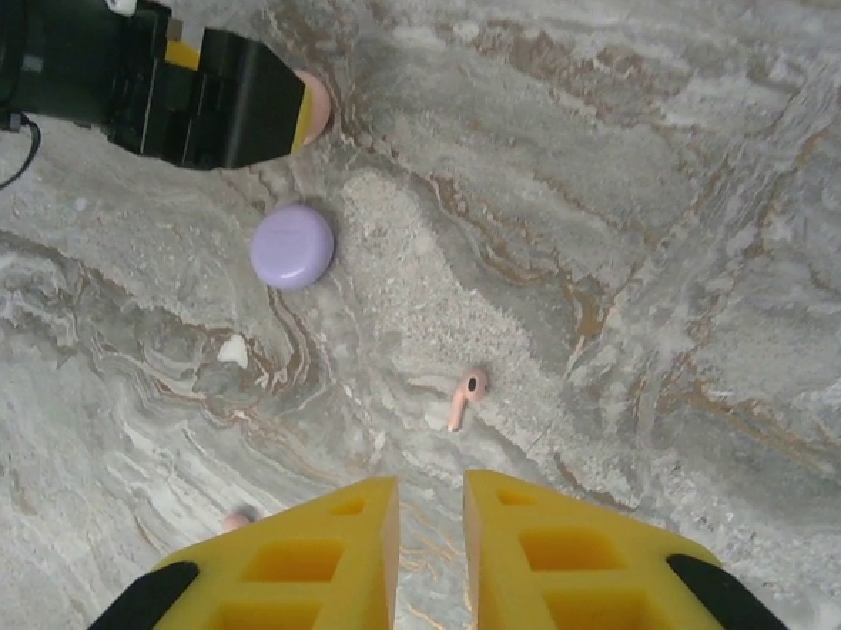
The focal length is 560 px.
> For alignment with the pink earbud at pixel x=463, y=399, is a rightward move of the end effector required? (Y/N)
Y
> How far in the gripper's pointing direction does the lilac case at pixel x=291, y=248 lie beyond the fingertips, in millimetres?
217 mm
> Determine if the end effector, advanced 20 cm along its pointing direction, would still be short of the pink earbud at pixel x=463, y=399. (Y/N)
N
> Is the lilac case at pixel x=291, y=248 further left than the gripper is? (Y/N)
Y
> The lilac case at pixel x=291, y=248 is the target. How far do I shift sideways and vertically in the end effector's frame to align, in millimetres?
left 73 mm and down 39 mm
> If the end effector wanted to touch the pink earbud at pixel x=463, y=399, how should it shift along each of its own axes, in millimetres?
right 19 mm, down 94 mm and forward 154 mm
